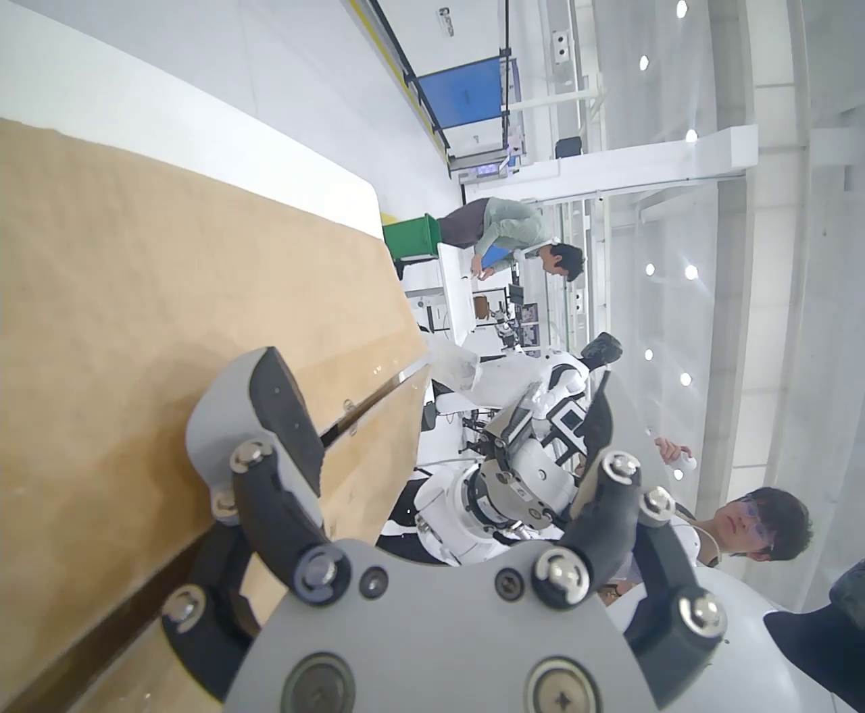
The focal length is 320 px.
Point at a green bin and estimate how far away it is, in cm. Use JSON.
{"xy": [409, 238], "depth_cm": 197.3}
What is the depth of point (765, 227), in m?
3.47
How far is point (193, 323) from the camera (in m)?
0.10
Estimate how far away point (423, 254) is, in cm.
199.1
